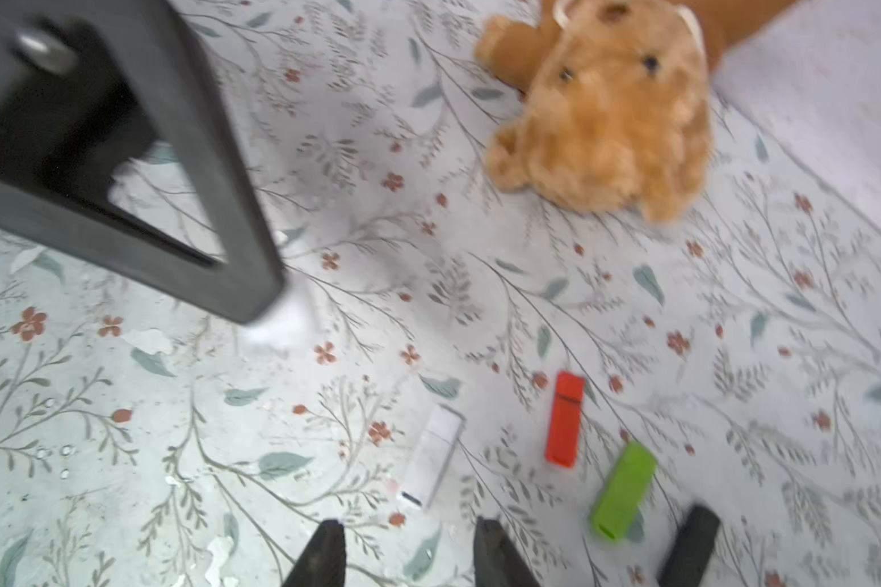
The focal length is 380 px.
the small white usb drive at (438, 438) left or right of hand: right
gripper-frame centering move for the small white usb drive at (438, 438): right 0.02 metres; down 0.07 metres
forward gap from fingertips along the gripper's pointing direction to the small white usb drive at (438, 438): 0.11 metres
